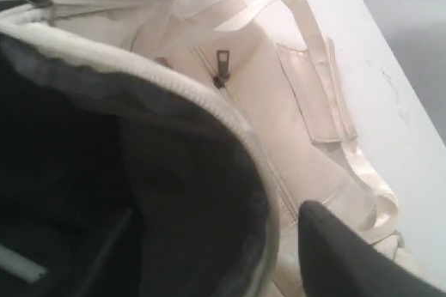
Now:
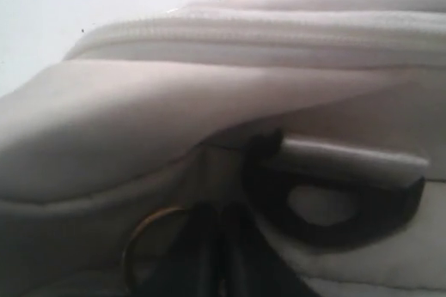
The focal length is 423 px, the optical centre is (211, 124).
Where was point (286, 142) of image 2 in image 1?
out of view
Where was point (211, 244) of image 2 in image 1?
on the gripper
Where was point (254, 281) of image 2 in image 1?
on the gripper
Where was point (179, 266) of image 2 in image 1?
on the gripper
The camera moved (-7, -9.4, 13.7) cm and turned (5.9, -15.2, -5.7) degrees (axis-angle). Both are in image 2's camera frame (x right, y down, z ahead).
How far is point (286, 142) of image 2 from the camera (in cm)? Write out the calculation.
In image 1: out of view, so can't triangulate
Estimated depth: about 10.9 cm
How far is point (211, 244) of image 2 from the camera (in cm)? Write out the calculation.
In image 1: it moves with the camera, so can't triangulate
Estimated depth: about 9.5 cm
